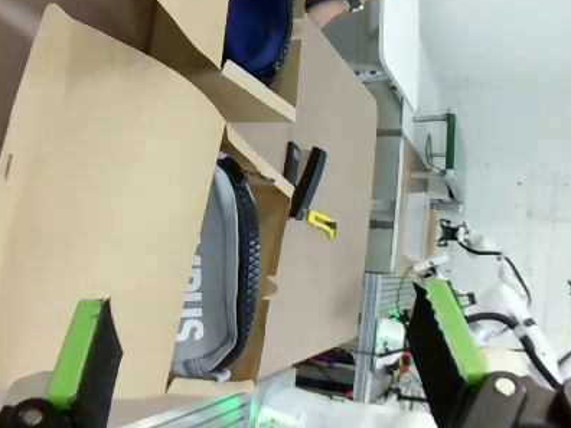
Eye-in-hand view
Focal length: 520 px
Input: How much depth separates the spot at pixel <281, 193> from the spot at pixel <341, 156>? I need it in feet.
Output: 1.4 ft
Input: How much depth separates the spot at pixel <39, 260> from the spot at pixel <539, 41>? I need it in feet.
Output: 8.7 ft
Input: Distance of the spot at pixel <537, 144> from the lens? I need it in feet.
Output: 10.9 ft
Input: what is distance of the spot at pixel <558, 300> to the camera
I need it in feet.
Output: 10.1 ft
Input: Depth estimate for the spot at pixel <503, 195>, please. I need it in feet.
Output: 11.1 ft
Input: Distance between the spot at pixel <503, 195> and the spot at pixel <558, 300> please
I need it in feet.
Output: 2.7 ft
